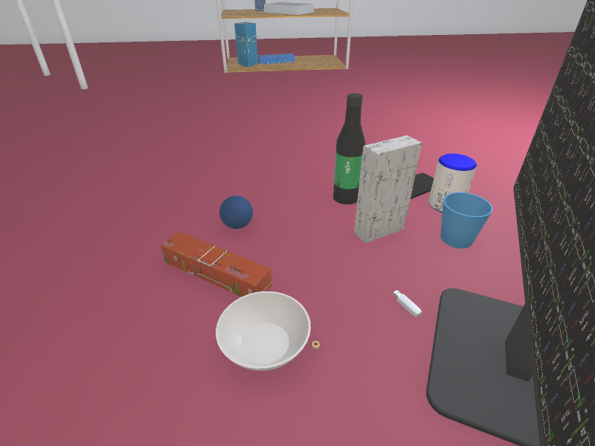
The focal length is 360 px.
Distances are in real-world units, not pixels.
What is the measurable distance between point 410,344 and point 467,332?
83 mm

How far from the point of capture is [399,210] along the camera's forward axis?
0.694 metres

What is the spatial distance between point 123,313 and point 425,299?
1.557 feet

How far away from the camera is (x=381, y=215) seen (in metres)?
0.676

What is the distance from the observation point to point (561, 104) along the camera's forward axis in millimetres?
477

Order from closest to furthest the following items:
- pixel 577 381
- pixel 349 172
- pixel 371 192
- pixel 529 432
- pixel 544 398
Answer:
pixel 577 381 → pixel 544 398 → pixel 529 432 → pixel 371 192 → pixel 349 172

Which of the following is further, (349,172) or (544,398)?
(349,172)

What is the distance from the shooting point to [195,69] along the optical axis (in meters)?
1.859

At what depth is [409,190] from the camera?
0.677 m

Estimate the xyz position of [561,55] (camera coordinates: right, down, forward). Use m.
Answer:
(1.537, -0.978, 2.112)

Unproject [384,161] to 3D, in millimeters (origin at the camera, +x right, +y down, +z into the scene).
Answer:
(145, -102, 605)

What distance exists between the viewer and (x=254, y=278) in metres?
0.563

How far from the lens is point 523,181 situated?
23.02 inches

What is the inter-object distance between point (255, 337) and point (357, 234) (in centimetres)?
29.9

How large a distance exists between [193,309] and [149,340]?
0.249 feet

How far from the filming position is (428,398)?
0.444 meters

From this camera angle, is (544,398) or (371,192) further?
(371,192)

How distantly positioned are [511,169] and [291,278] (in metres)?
0.693

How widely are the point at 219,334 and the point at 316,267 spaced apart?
0.222 m

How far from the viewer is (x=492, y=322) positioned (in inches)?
20.91

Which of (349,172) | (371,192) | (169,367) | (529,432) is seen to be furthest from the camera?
(349,172)

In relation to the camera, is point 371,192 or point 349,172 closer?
point 371,192

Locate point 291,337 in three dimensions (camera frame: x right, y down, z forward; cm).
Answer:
(-0.8, 16.2, 51.4)
